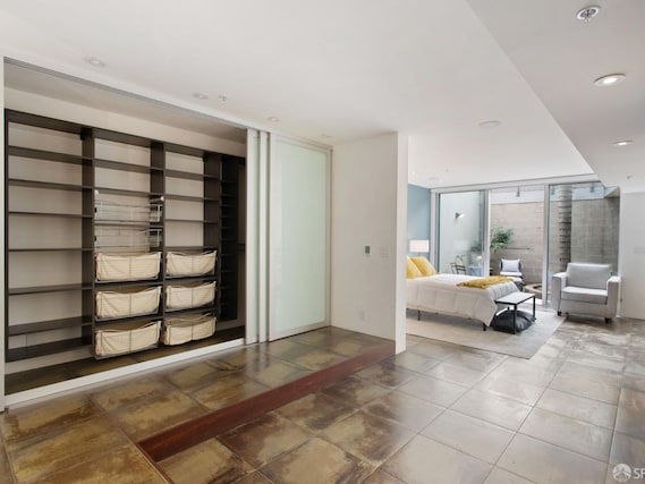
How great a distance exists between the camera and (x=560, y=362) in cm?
388

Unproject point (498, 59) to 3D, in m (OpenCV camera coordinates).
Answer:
(1.18, -1.23, 2.37)

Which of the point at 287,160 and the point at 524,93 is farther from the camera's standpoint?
the point at 287,160

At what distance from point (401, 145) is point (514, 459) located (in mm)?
3163

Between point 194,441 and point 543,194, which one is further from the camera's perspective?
point 543,194

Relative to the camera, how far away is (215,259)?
4136 mm

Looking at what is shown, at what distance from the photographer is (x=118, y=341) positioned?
3264 millimetres

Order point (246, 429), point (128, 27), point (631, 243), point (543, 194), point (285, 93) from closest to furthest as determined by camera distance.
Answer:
point (128, 27), point (246, 429), point (285, 93), point (631, 243), point (543, 194)

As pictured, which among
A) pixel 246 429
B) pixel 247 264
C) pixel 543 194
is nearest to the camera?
pixel 246 429

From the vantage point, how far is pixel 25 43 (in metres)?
2.32

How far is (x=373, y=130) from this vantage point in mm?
4044

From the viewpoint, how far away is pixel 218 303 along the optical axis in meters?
4.13

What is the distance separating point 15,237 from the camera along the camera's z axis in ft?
10.2

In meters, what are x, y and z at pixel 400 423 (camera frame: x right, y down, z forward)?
(0.57, 1.33, 2.59)

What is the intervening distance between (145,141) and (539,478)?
4205 millimetres

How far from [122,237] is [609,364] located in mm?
5360

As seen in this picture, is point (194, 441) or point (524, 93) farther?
point (524, 93)

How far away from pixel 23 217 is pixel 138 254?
97cm

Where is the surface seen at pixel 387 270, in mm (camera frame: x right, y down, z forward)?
(760, 334, 4148)

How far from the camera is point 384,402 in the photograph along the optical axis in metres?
2.91

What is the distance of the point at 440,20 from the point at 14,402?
3.71 meters

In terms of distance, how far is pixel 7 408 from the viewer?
8.04ft

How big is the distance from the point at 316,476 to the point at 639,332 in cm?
552
